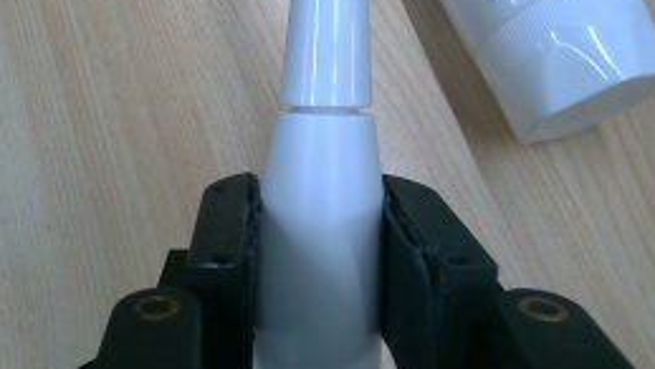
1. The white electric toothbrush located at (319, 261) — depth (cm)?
about 8.7 cm
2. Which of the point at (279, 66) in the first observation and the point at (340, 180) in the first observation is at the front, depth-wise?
the point at (340, 180) in the first observation
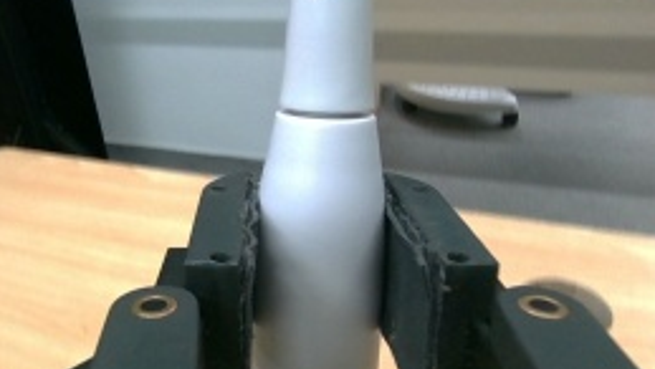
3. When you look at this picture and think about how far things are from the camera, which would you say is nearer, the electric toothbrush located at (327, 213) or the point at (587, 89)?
the electric toothbrush located at (327, 213)
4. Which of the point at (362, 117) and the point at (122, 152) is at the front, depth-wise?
the point at (362, 117)
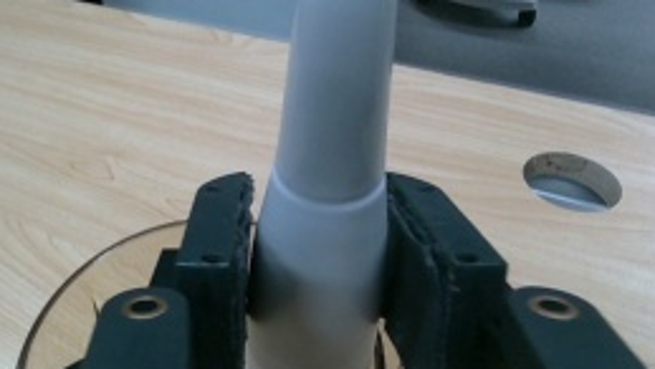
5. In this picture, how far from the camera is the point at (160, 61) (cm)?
about 40.3 cm
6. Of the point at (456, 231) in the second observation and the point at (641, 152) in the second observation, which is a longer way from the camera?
the point at (641, 152) in the second observation
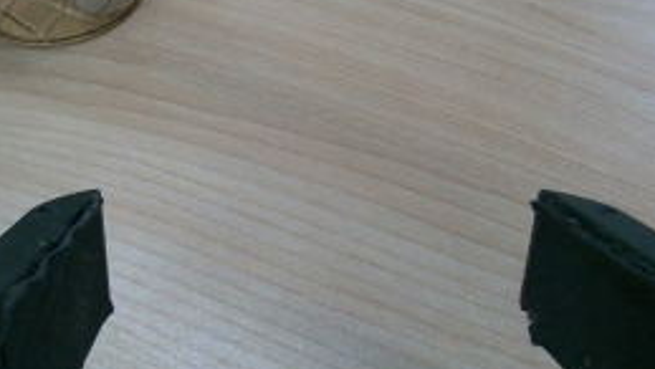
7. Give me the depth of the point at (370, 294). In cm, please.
about 15.2 cm
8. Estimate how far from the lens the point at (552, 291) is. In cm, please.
about 9.3 cm
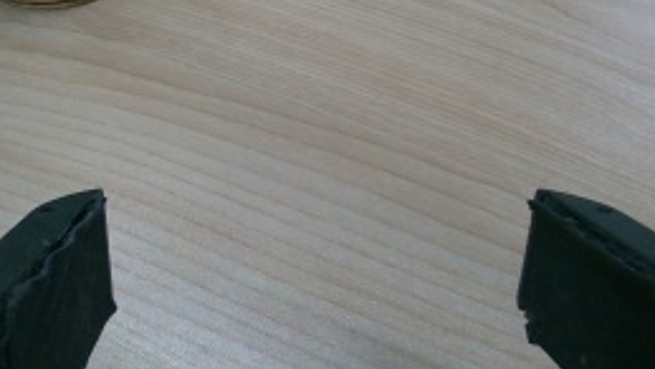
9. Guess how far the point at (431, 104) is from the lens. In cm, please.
about 18.6 cm
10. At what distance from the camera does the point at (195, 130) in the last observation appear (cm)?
about 17.1 cm
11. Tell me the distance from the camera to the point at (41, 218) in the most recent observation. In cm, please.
about 7.9 cm
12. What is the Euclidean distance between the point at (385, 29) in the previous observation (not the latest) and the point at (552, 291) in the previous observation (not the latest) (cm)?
about 14.7 cm
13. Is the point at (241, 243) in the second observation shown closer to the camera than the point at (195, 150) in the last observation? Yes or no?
yes
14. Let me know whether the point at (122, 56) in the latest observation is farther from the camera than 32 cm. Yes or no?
no
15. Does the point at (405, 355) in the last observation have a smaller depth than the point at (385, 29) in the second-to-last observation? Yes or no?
yes
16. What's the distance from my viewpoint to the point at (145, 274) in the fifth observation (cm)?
about 14.2 cm
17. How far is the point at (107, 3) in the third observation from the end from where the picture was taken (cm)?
about 156.1 cm
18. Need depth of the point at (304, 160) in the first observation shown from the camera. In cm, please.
about 8.8 cm
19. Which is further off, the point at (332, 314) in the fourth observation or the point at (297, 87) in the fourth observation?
the point at (297, 87) in the fourth observation
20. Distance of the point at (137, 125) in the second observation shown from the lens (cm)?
about 160.5 cm
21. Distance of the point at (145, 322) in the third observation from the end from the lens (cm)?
about 6.4 cm
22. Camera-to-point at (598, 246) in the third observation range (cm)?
about 28.2 cm
